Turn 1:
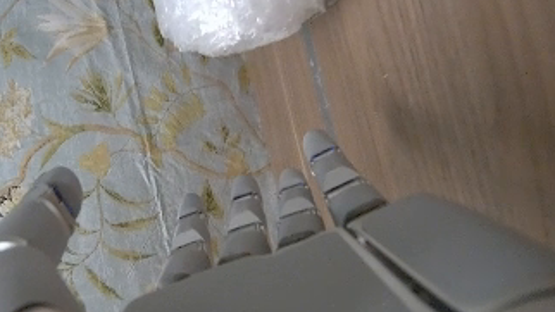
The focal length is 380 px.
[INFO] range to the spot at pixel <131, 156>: 477 mm
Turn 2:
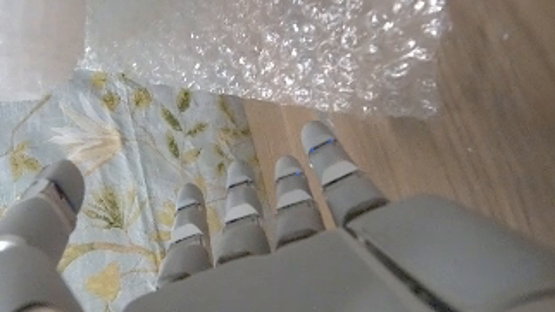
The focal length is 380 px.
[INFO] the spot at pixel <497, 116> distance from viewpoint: 171 mm
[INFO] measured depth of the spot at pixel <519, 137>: 164 mm
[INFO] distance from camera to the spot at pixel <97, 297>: 413 mm
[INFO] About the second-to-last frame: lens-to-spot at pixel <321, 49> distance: 299 mm
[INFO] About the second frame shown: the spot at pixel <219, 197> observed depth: 514 mm
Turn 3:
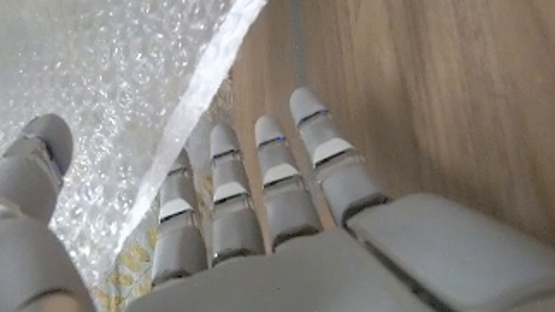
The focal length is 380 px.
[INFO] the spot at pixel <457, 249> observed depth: 72 mm
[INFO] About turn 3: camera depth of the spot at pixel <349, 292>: 66 mm
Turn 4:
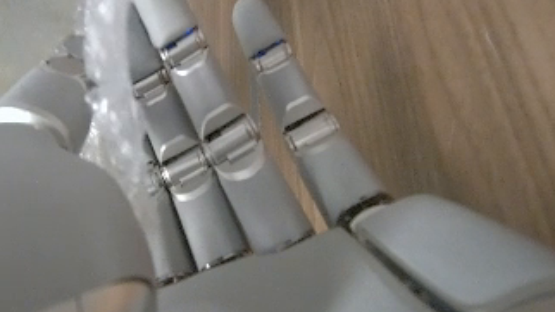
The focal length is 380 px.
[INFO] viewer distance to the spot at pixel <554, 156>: 142 mm
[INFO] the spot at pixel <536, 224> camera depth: 144 mm
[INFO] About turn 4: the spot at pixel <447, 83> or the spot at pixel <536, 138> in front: The spot at pixel <536, 138>
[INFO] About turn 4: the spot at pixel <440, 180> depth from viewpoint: 177 mm
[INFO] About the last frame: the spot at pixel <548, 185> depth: 142 mm
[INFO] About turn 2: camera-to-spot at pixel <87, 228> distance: 434 mm
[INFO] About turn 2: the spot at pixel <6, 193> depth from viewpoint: 418 mm
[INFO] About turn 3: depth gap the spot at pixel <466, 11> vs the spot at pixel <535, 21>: 24 mm
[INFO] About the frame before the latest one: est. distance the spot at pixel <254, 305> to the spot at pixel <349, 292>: 15 mm
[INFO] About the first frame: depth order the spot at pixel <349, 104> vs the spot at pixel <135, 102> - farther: The spot at pixel <135, 102>
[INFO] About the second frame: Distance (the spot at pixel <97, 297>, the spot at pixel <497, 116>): 414 mm
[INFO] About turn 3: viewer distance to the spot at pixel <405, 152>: 185 mm
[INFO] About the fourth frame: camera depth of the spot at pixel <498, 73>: 161 mm
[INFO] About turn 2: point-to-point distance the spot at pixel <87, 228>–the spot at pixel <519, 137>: 427 mm
